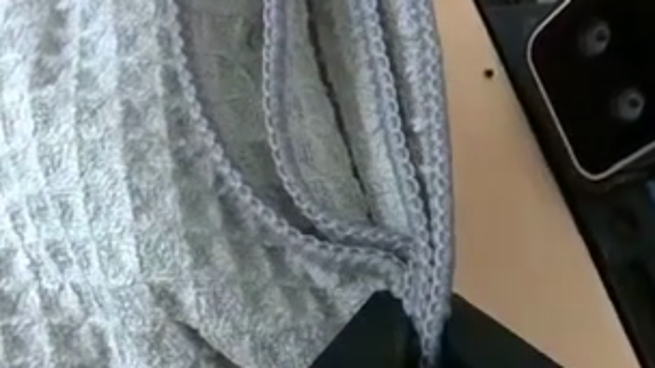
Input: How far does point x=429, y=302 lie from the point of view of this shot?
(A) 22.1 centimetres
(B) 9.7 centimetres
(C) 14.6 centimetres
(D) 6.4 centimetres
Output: B
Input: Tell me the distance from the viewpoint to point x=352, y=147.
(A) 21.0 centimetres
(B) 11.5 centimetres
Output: B
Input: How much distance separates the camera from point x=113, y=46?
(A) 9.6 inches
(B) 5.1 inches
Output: B
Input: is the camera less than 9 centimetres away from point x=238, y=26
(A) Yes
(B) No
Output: B
